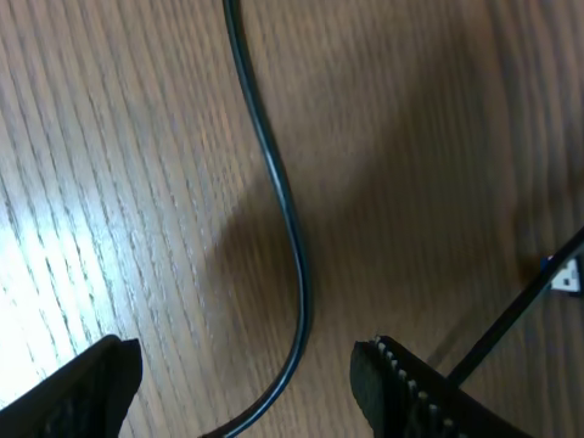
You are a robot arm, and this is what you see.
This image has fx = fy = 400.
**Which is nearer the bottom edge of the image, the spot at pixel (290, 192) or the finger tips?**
The finger tips are nearer the bottom of the image than the spot at pixel (290, 192).

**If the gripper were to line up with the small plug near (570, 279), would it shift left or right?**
I'm going with right.

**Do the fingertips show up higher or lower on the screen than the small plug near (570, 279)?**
The fingertips are lower in the 2D image.

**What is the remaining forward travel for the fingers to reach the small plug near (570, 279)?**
The small plug near (570, 279) is 5.3 centimeters ahead.

